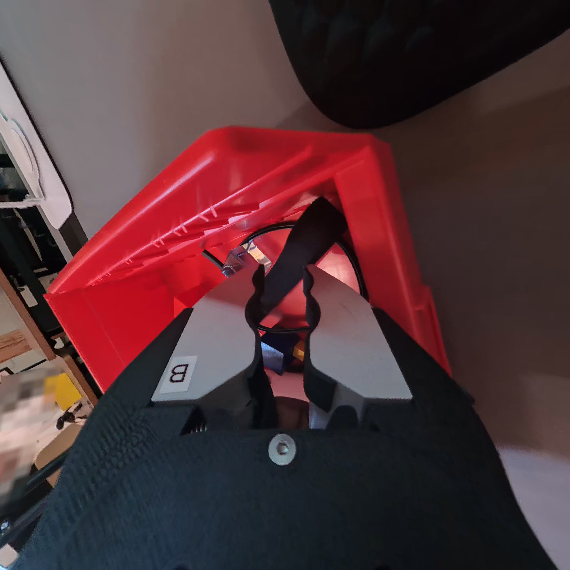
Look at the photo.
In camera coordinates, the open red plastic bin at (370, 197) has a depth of 3 inches.
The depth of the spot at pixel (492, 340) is 5 inches.
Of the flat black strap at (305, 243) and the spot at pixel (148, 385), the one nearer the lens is the spot at pixel (148, 385).
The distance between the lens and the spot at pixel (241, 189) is 3 inches.
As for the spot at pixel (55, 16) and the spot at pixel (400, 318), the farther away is the spot at pixel (55, 16).
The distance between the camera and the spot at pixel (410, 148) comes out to 4 inches.
